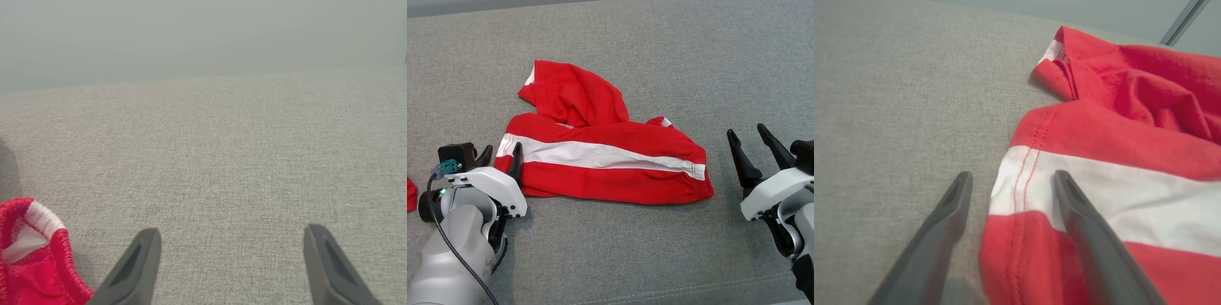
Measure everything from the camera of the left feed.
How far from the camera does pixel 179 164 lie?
240 mm

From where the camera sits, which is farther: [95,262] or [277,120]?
[277,120]

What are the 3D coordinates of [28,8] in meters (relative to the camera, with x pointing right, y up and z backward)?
(-0.307, 0.250, -0.684)

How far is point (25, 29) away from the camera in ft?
2.325

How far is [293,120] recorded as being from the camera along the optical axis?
0.269 meters

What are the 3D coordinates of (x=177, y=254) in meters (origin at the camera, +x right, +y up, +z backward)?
(-0.014, -0.052, -0.177)

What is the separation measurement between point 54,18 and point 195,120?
517 mm

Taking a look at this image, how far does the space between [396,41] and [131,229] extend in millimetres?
578

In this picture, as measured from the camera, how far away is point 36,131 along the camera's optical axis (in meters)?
0.316

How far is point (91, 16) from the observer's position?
0.671 m

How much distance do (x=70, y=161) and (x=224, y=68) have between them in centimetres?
46.0

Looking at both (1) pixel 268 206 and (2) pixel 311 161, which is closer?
(1) pixel 268 206

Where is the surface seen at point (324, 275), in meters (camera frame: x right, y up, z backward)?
(0.029, -0.030, -0.081)

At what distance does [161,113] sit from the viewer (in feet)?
1.024

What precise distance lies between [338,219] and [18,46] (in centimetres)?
73.3

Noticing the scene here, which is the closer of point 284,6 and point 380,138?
point 380,138

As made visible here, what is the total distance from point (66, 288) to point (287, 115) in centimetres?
19.9

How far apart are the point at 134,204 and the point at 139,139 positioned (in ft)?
0.246

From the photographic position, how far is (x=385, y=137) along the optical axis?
23.5 centimetres

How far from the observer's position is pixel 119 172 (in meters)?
0.243

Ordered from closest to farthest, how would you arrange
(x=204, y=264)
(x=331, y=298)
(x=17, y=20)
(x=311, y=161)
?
(x=331, y=298)
(x=204, y=264)
(x=311, y=161)
(x=17, y=20)

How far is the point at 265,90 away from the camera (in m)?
0.332

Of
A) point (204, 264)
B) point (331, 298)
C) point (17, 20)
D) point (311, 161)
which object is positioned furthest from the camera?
point (17, 20)
